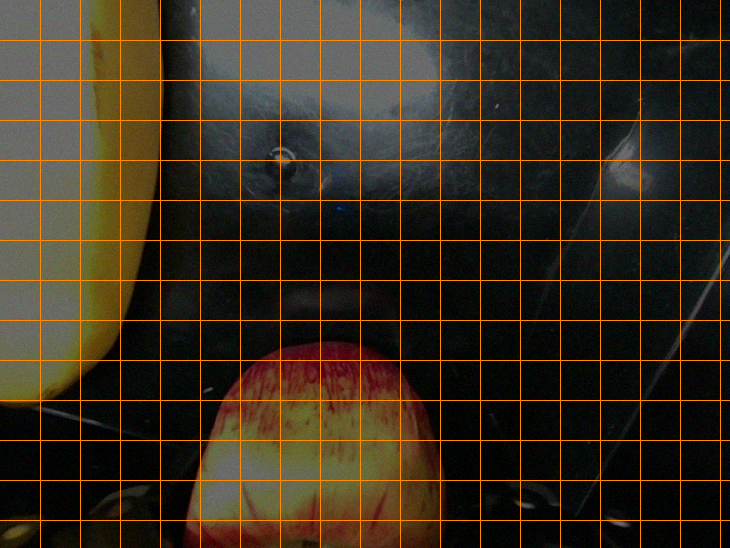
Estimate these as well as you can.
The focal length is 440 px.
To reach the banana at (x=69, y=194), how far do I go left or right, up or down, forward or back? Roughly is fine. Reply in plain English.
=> Go 60 millimeters left, 87 millimeters up and 54 millimeters back.
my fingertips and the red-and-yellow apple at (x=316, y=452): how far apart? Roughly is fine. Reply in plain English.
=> Distance is 68 millimeters.
